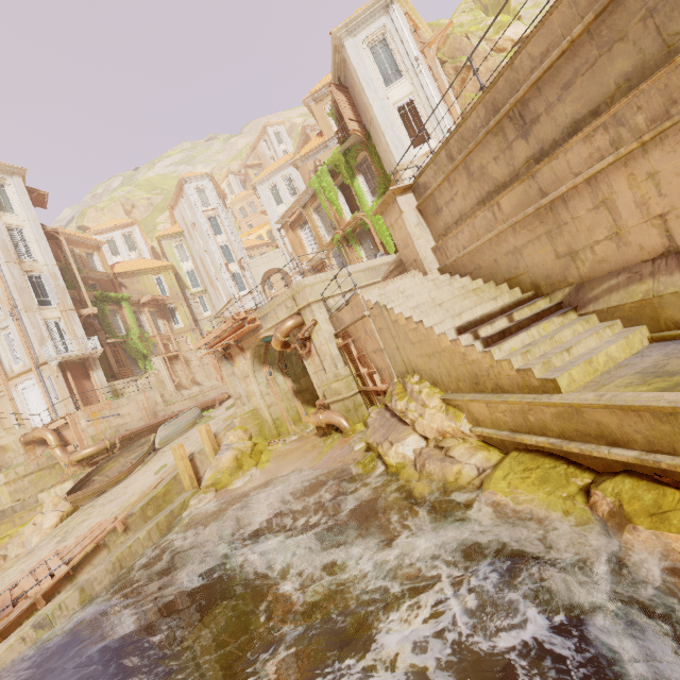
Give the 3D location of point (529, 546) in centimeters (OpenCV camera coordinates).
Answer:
(292, 318, 523)

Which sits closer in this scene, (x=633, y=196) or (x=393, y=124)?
(x=633, y=196)

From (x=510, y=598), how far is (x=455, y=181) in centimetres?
900

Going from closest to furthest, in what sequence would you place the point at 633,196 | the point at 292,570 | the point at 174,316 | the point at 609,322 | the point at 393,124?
the point at 633,196 < the point at 609,322 < the point at 292,570 < the point at 393,124 < the point at 174,316

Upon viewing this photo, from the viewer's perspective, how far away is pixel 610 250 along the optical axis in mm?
6227

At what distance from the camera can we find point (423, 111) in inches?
728

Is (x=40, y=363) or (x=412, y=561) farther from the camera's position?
(x=40, y=363)

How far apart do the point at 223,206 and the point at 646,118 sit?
47.7 metres

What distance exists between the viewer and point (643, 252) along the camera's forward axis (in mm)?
5789

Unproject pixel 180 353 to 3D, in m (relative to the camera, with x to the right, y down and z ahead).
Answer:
(-14.67, 1.22, 31.19)

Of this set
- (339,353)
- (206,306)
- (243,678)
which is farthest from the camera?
(206,306)

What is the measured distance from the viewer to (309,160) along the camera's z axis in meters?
29.0

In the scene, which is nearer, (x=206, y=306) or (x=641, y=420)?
(x=641, y=420)

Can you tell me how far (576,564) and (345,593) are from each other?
3.38 metres

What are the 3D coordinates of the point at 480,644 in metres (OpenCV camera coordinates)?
(1.62, 3.50, 3.91)

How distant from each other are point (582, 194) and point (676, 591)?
239 inches

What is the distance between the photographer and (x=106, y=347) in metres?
29.8

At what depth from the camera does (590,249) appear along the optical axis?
653cm

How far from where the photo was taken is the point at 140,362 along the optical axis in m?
33.4

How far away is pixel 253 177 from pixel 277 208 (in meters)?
27.8

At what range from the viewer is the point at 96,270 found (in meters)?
36.8

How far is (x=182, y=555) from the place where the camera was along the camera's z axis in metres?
11.0

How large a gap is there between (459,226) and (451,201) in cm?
84
